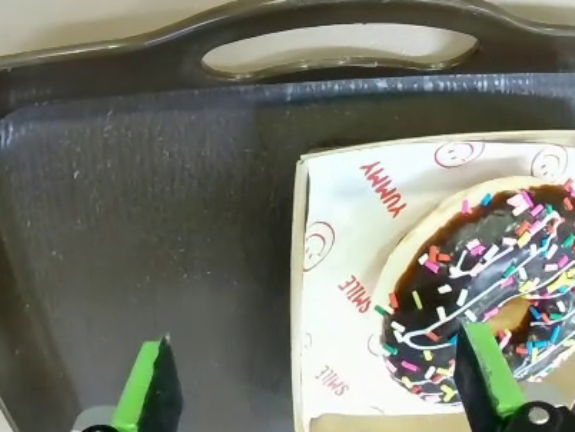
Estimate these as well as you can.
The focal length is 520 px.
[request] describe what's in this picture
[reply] A chocolate-iced donut with colorful sprinkles sits in a paper-lined box on a dark tray, with green-tipped gripper fingers at the bottom edge.
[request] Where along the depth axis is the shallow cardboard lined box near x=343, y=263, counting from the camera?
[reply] 7.0 inches
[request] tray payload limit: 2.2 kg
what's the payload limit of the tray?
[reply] The tray's payload limit is 2.2 kg.
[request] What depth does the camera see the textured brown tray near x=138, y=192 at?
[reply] 6.9 inches
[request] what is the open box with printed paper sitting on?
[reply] It's sitting on a dark tray.
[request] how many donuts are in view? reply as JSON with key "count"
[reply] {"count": 1}
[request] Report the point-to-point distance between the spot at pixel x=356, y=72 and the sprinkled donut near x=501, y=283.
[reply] 3.2 inches
